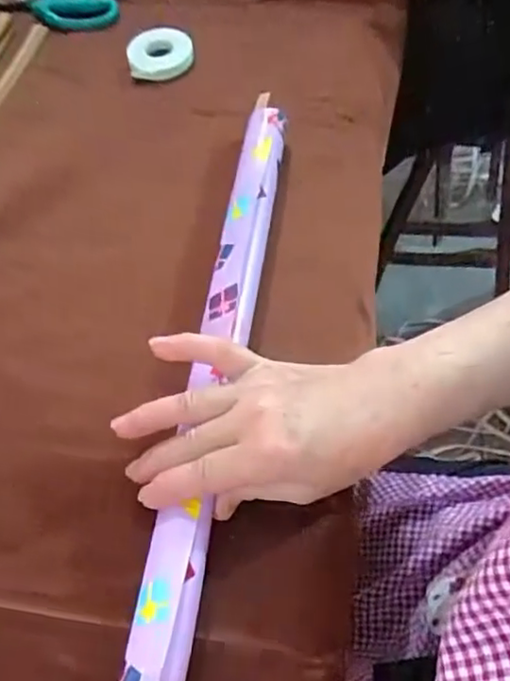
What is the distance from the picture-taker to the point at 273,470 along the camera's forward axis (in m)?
0.31

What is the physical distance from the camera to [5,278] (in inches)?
18.17

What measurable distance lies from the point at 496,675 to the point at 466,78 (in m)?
0.82

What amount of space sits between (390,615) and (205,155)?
40.4 cm

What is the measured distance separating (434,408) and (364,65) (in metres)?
0.40

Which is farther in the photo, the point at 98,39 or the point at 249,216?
the point at 98,39

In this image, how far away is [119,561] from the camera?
1.112 ft

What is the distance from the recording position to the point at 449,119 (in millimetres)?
967

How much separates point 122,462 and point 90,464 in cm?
2.0

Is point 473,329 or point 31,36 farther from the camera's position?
point 31,36

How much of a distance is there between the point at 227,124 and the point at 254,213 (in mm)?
137

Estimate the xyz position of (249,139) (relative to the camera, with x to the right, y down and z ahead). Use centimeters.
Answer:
(-0.4, -14.6, 46.8)

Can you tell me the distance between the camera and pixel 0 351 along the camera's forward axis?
0.42 m

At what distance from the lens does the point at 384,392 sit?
0.34 m

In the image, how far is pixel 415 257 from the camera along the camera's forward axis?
1207 millimetres

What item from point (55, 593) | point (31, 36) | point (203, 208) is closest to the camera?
point (55, 593)

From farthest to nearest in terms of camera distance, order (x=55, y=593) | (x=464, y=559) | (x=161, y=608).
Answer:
(x=464, y=559)
(x=55, y=593)
(x=161, y=608)

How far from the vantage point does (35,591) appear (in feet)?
1.10

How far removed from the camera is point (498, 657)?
0.26 m

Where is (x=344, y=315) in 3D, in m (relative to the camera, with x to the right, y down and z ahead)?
(0.062, -0.017, 0.446)

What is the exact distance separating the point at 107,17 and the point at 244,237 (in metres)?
0.35

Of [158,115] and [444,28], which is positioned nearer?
[158,115]

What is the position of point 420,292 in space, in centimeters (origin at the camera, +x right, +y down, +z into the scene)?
(32.8, -9.4, 126.8)
